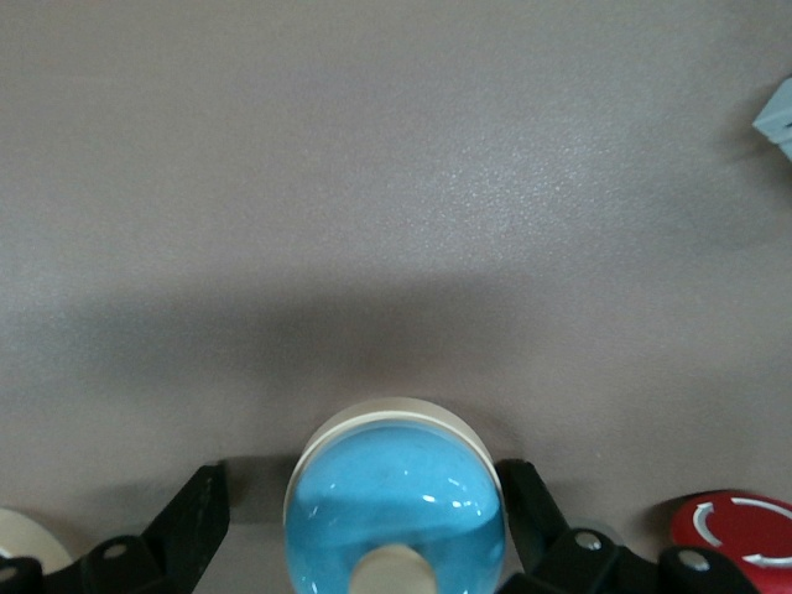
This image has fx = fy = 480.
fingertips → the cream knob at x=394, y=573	5.9 cm.
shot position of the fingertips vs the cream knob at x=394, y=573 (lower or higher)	Higher.
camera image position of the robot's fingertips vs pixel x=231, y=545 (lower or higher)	Higher.
